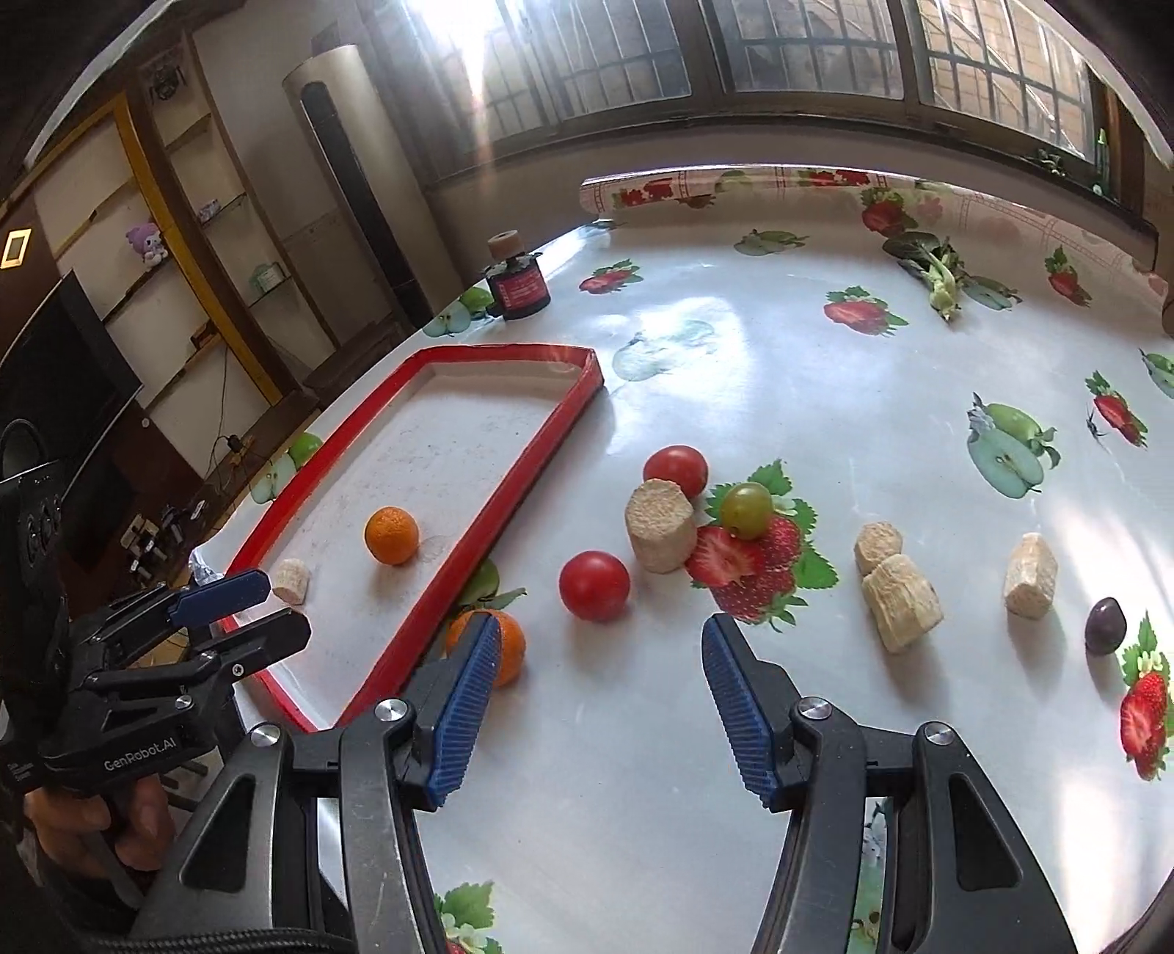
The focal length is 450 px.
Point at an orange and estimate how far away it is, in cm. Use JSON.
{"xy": [393, 534], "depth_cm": 24.7}
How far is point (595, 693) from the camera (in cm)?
18.7
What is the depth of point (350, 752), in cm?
6.2
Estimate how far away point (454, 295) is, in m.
1.91
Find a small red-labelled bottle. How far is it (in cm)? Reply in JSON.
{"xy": [519, 293], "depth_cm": 42.8}
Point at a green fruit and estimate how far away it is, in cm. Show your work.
Location: (748, 508)
Edges: (737, 537), (756, 483)
Span in the image = sqrt((756 - 737)**2 + (537 - 483)**2) = 57 px
Actual span ~ 2.8 cm
Depth = focal length * actual span / span in the image = 450 * 2.8 / 57 = 22.1 cm
